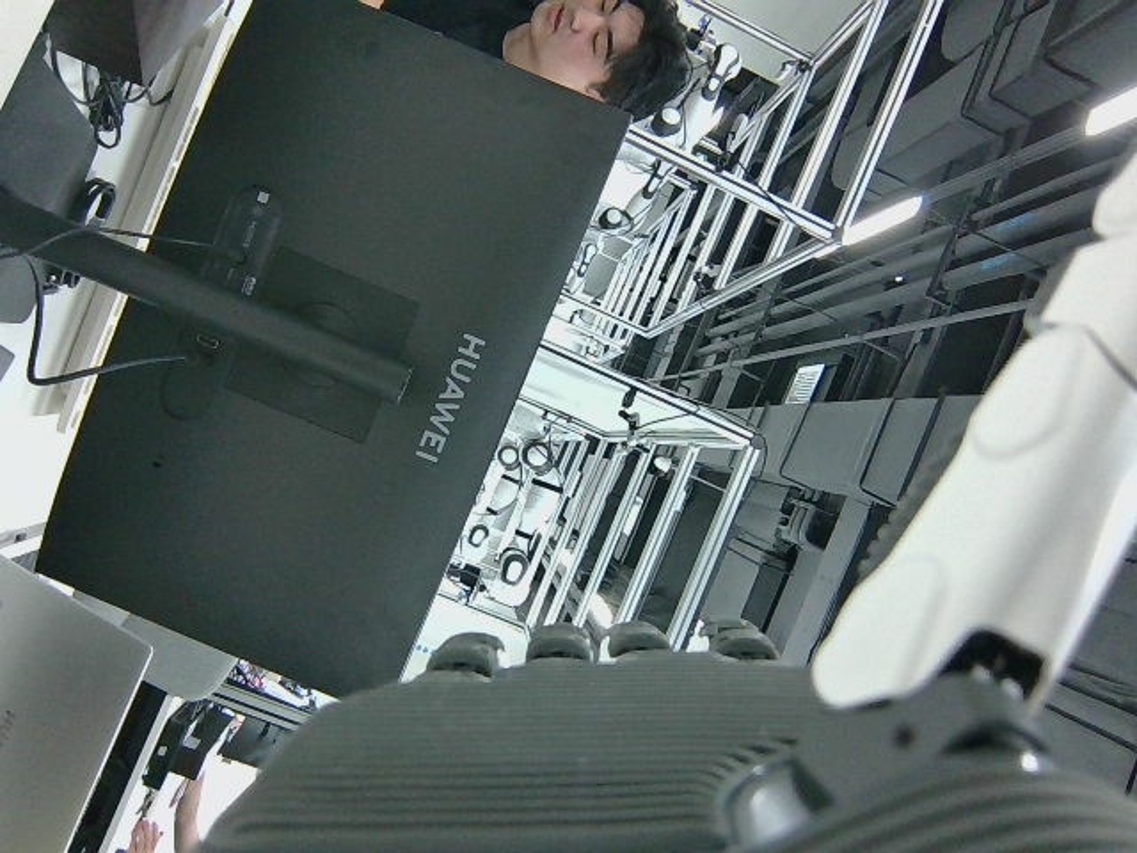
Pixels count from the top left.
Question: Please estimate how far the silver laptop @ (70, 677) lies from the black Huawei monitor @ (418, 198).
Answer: Approx. 52.7 centimetres

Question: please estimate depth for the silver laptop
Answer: Approx. 73.4 centimetres

